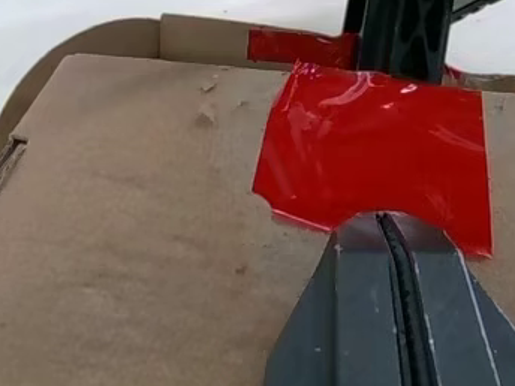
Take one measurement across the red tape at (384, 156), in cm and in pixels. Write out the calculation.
Physical size ≈ 4.6 cm
Edge pixels: (265, 137), (487, 174)
Size in the image = √((487 − 265)² + (174 − 137)²) = 225 px
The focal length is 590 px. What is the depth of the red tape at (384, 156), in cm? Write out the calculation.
Depth = focal length × physical size / size in the image = 590 × 4.6 / 225 = 12.1 cm
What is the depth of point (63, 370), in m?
0.088
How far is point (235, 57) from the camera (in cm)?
17.1
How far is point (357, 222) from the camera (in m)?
0.092
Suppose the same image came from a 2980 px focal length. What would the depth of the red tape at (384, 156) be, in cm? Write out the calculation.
Depth = focal length × physical size / size in the image = 2980 × 4.6 / 225 = 60.9 cm
